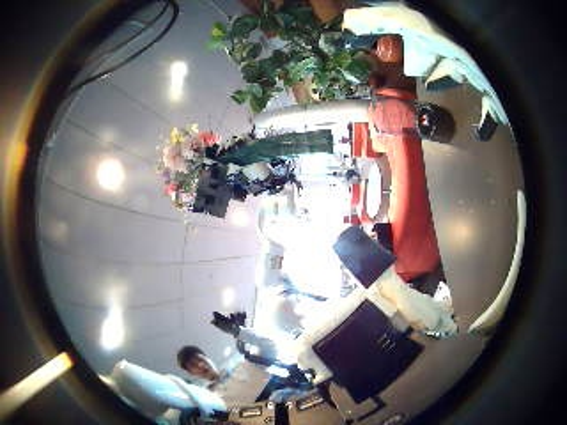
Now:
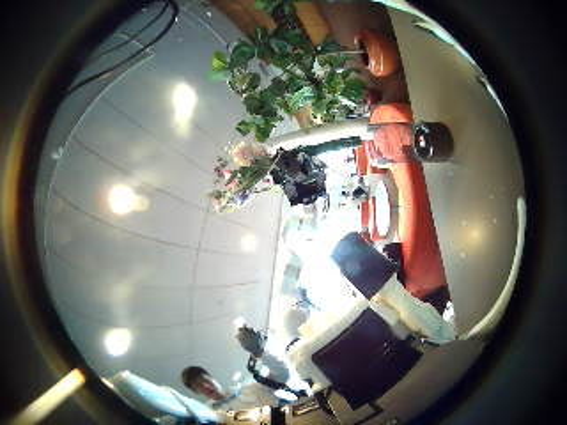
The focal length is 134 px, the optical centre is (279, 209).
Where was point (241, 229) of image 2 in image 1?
[232, 203]
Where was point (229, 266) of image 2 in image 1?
[219, 241]
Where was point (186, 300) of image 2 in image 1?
[177, 276]
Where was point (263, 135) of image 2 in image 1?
[259, 106]
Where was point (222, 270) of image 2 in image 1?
[212, 244]
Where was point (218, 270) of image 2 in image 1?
[208, 244]
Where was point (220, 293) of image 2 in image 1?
[210, 268]
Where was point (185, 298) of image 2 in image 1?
[175, 274]
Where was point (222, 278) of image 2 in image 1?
[212, 253]
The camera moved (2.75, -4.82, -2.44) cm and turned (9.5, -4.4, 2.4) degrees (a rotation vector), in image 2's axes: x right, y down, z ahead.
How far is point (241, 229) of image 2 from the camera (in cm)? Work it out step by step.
Match in image 1: (232, 203)
Lens distortion: small
Corrected for the turn = (232, 203) rotated by (-9.5, 4.4, -2.4) degrees = (243, 227)
Parallax in x = 243 - 241 = 2 px, too small to triangulate
Depth: about 251.9 cm
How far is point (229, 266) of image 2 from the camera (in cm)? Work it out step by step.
Match in image 1: (219, 241)
Lens distortion: small
Corrected for the turn = (219, 241) rotated by (-9.5, 4.4, -2.4) degrees = (230, 267)
Parallax in x = 230 - 229 = 1 px, too small to triangulate
Depth: about 218.7 cm
